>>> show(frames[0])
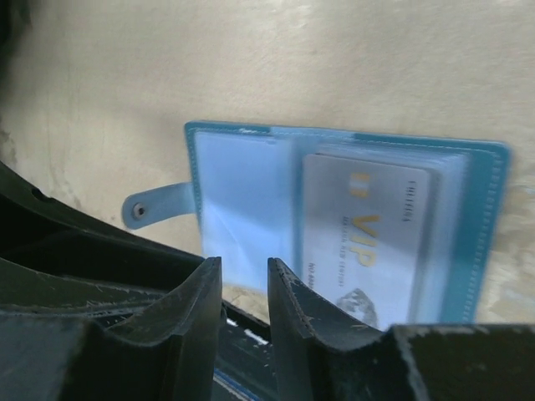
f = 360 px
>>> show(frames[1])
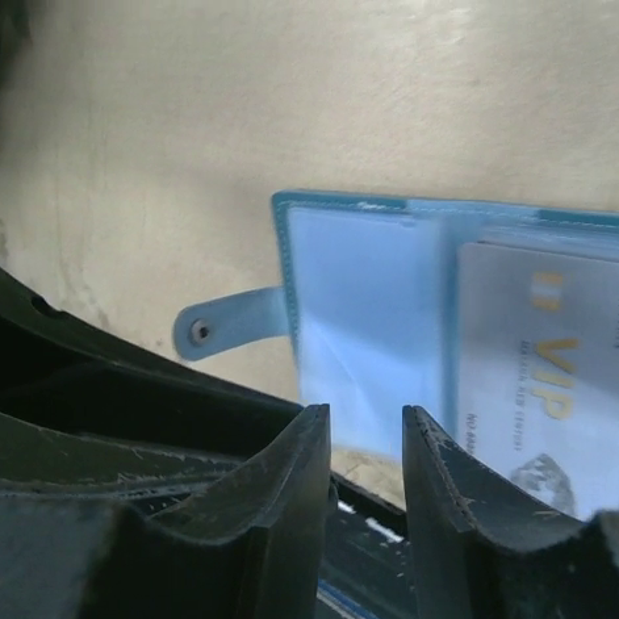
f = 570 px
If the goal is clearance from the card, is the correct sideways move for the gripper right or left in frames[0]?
left
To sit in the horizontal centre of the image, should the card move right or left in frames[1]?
left
